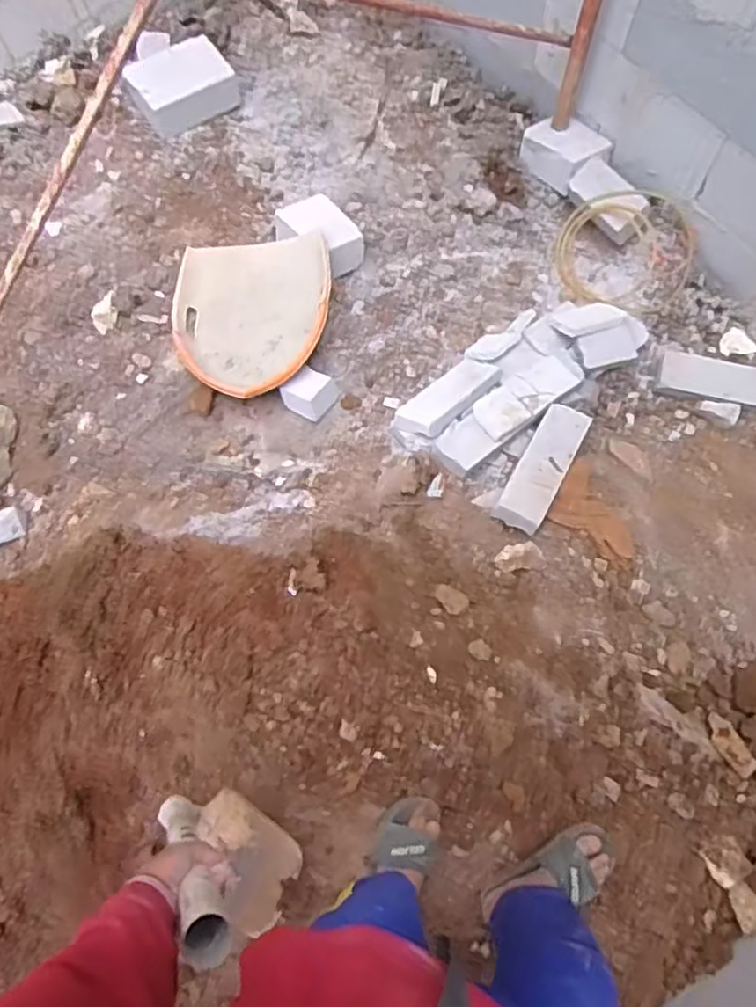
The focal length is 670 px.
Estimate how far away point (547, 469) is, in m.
1.493
